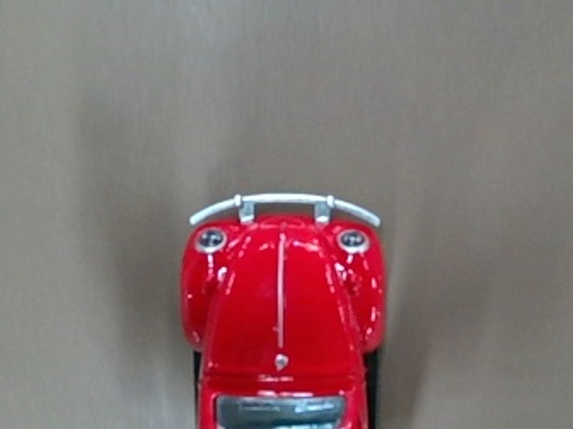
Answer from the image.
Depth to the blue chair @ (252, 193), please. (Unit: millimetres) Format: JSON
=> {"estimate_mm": null}
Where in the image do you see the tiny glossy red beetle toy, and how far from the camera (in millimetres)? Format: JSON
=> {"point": [282, 411], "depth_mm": 131}
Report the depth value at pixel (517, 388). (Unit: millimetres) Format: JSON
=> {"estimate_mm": 163}
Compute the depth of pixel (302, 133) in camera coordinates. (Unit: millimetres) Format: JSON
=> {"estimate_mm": 156}
